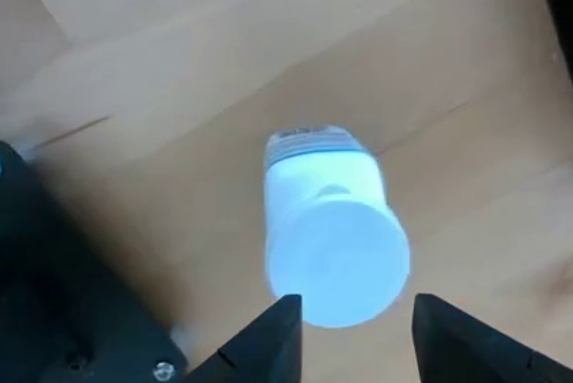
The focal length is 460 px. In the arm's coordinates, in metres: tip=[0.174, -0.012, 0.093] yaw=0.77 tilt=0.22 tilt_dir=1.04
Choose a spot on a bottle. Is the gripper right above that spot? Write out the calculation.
Bottle: at (330, 239)
Going straight down, the gripper lands at: (337, 294)
Offset right in the image: about -0.002 m
Offset up in the image: about 0.015 m
Image right, in the arm's axes = (cos(yaw), sin(yaw)) = (cos(0.77), sin(0.77)) = (0.718, 0.696)
Image up, in the arm's axes = (-sin(yaw), cos(yaw)) = (-0.696, 0.718)
Move = offset right * image right + offset up * image up = -0.002 * (0.718, 0.696) + 0.015 * (-0.696, 0.718) = (-0.012, 0.009) m
Target = tip + move = (0.174, -0.012) + (-0.012, 0.009) = (0.162, -0.003) m
Length of the move = sqrt((-0.012)^2 + 0.009^2) = 0.015 m
Lined up (within 0.02 m)? 0.015 < 0.02, so yes
